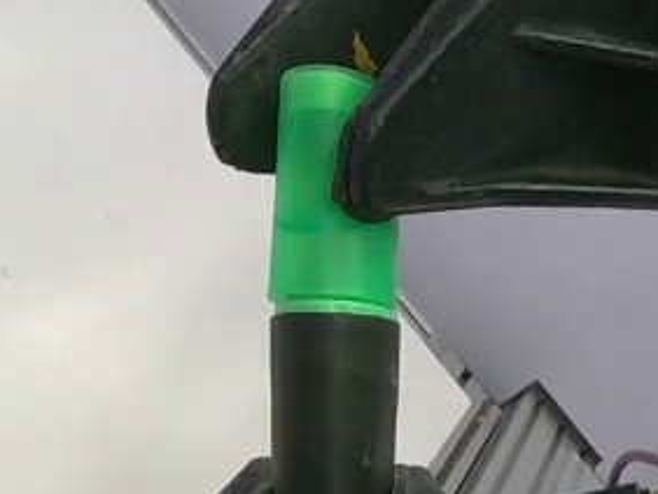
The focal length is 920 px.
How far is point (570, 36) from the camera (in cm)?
14.1
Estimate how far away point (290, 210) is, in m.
0.129
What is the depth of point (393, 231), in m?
0.134
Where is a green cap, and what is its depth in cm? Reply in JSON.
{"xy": [332, 194], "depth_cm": 12.7}
